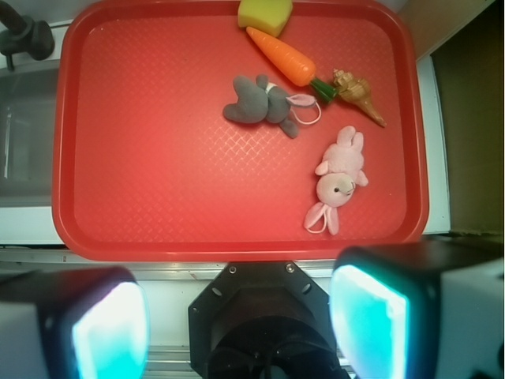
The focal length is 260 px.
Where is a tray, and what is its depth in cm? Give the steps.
Position in the image: (158, 198)
Edges: (55, 131), (422, 131)
Size in the image = 422 - 55 = 367 px
Physical size ≈ 41.3 cm
Distance from the camera = focal length × physical size / size in the image = 260 × 41.3 / 367 = 29.3 cm
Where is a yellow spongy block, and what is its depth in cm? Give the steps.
Position in the image: (264, 14)
Edges: (237, 18), (288, 18)
Size in the image = 288 - 237 = 51 px
Physical size ≈ 5.5 cm
Distance from the camera = focal length × physical size / size in the image = 260 × 5.5 / 51 = 28.0 cm
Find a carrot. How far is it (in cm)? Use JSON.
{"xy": [284, 58], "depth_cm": 27.0}
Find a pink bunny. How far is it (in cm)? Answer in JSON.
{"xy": [339, 178], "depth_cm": 25.2}
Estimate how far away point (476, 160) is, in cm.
26.4
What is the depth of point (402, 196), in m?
0.288
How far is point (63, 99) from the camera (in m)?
0.285
